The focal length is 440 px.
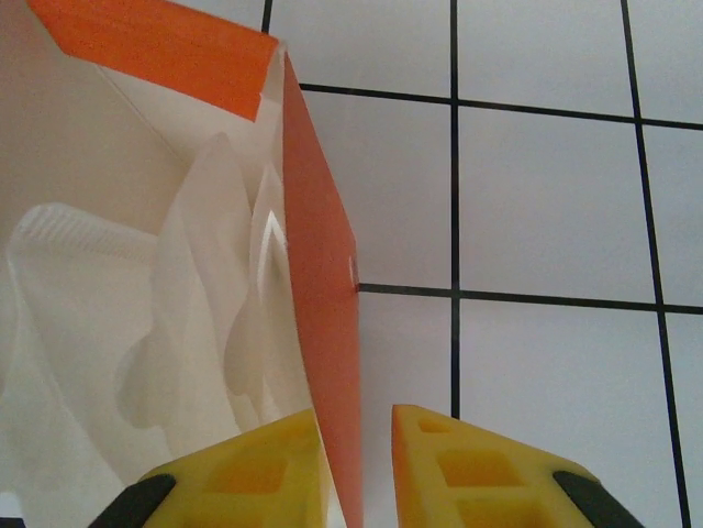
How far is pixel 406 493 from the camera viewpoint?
69 millimetres

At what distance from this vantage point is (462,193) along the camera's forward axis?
8.27 inches

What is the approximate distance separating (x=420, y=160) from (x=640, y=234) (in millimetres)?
115

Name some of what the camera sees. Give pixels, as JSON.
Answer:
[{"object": "opened orange-and-white box", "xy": [320, 253]}]

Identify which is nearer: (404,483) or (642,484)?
(404,483)

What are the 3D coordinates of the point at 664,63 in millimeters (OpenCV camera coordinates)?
(174, -114, 239)

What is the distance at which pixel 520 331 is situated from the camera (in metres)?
0.196

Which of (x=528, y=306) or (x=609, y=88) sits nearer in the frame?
(x=528, y=306)

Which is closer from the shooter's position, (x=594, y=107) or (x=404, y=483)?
(x=404, y=483)

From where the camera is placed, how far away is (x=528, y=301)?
20.0 cm

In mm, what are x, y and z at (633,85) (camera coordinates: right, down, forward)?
(153, -100, 234)

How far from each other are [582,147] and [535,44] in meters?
0.064

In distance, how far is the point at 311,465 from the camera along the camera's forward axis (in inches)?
2.61

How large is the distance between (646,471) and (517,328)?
8.1 cm

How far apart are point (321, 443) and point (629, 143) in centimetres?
23.4

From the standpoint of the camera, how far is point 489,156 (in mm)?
216

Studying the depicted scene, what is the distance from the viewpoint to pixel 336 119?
21.4 cm

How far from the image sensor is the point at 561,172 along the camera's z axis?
8.55 inches
